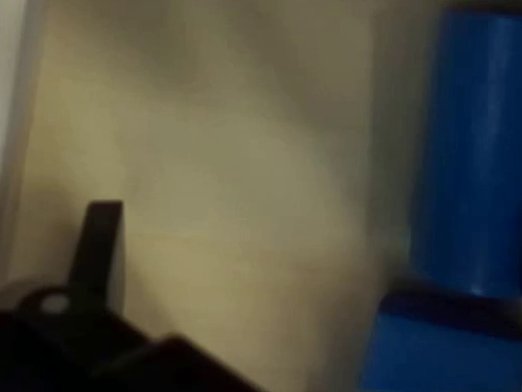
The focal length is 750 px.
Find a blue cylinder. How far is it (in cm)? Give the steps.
Pixel: (511, 58)
Opposite edges: (474, 295), (517, 14)
Size in the image = √((517 − 474)² + (295 − 14)²) = 284 px
Actual size ≈ 5.9 cm
Distance from the camera = focal length × actual size ÷ size in the image = 750 × 5.9 ÷ 284 = 15.6 cm
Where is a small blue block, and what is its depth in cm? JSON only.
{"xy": [447, 346], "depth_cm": 16.9}
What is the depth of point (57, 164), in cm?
17.3
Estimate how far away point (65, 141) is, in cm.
17.2
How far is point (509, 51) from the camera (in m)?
0.152
